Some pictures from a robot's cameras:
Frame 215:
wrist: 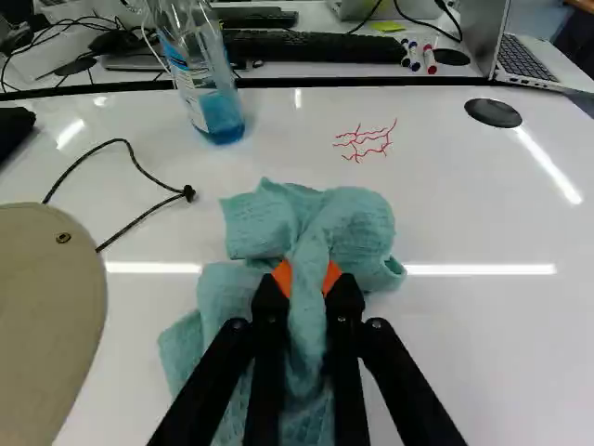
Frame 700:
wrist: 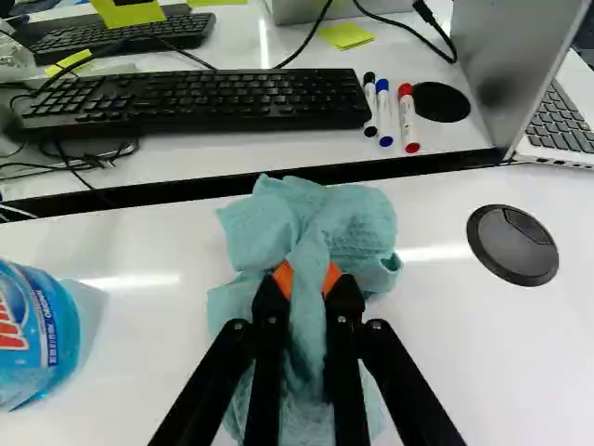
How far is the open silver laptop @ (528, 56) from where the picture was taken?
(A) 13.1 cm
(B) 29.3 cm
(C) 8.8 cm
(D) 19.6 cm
(D) 19.6 cm
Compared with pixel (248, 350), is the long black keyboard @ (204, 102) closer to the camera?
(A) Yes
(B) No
(B) No
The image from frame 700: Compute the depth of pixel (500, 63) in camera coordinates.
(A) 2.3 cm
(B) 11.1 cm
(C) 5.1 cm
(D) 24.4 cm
(D) 24.4 cm
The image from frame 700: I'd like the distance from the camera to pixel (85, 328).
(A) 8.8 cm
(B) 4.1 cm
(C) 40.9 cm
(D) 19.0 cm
(D) 19.0 cm
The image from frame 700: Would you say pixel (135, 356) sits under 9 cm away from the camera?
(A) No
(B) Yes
(A) No
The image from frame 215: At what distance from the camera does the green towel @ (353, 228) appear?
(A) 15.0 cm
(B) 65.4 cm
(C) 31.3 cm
(A) 15.0 cm
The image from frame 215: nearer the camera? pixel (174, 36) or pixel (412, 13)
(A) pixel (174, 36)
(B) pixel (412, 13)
(A) pixel (174, 36)
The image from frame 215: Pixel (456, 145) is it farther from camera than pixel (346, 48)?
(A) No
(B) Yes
(A) No
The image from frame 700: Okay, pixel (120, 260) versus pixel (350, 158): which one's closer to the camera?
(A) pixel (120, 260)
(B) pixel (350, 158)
(A) pixel (120, 260)
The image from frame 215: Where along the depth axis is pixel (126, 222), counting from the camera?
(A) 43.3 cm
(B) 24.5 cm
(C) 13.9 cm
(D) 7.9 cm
(B) 24.5 cm
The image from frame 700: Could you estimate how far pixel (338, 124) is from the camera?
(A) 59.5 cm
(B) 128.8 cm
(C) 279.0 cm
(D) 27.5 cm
(D) 27.5 cm
